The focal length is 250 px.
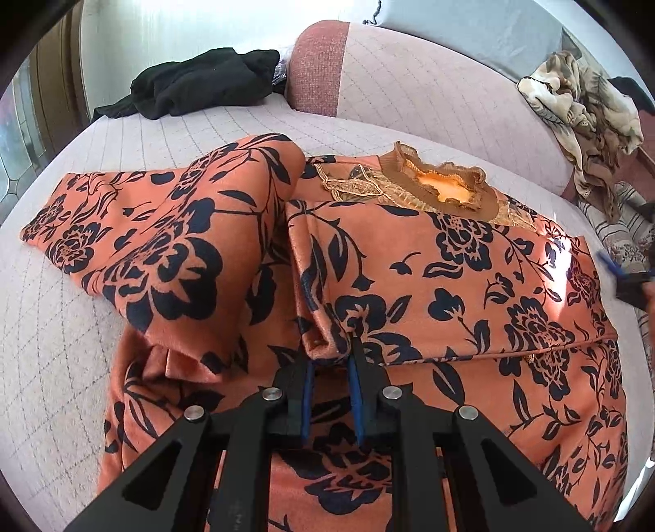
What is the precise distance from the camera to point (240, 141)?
0.162 meters

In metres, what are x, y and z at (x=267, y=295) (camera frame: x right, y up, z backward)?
(-0.031, -0.007, -0.130)

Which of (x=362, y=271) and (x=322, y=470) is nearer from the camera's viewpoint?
(x=322, y=470)

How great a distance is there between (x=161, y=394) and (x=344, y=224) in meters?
0.134

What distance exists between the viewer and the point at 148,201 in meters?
0.168

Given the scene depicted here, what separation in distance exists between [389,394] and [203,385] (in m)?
0.080

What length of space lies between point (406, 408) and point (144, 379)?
10.9 centimetres

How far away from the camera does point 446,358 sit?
0.124 m

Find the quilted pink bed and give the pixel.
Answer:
[122,135]

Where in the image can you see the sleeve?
(163, 228)

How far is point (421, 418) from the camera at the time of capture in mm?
64

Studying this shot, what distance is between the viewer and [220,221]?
10.1 cm

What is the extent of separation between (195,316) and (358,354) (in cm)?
6.7

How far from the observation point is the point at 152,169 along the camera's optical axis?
0.688ft

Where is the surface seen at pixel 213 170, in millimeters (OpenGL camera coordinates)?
(-68, 67, -131)

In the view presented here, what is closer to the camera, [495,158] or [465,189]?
[465,189]

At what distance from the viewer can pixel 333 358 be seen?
0.101 meters

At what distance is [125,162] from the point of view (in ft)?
0.711

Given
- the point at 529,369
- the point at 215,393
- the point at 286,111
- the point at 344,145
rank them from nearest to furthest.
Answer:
the point at 215,393, the point at 529,369, the point at 344,145, the point at 286,111
